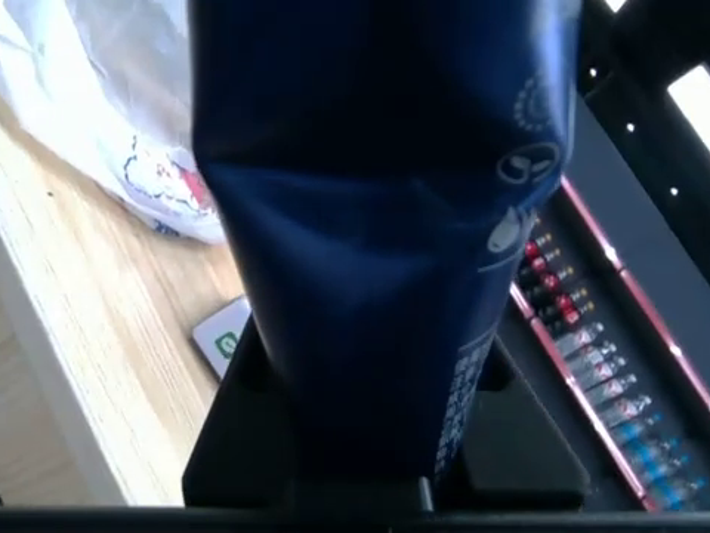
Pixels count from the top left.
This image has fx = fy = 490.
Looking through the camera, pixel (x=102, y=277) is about 12.7 inches away.
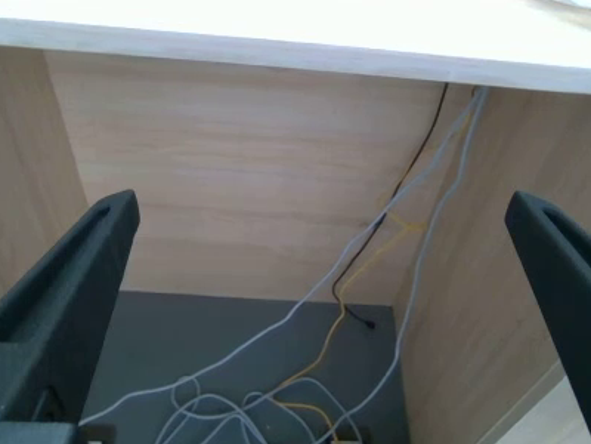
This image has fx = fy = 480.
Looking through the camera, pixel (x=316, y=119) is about 35.0 inches away.
